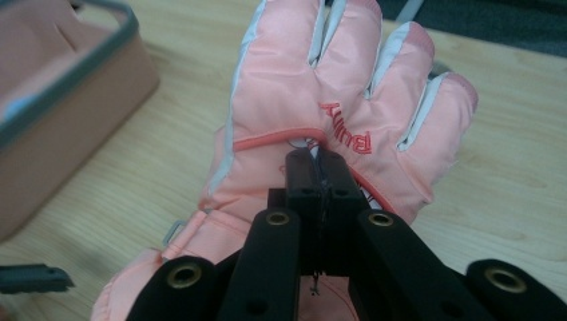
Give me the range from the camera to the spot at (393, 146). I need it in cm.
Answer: 13.0 cm.
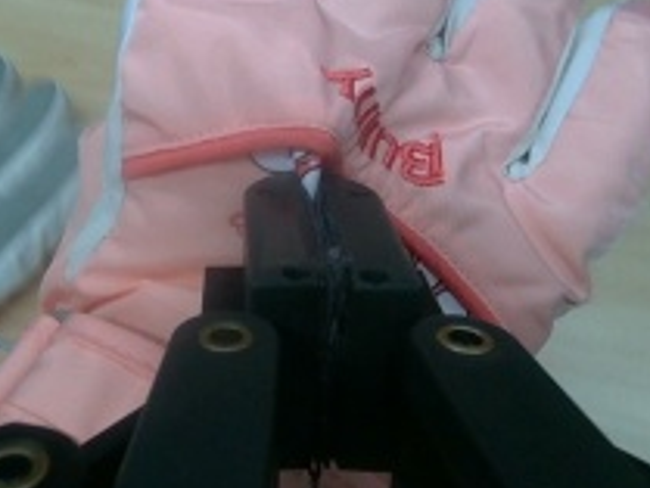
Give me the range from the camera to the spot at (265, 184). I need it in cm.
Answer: 10.6 cm.
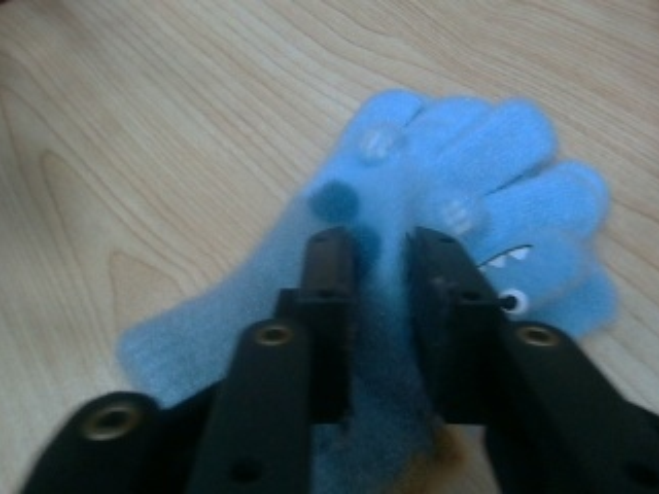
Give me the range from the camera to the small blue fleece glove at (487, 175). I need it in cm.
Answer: 10.7 cm.
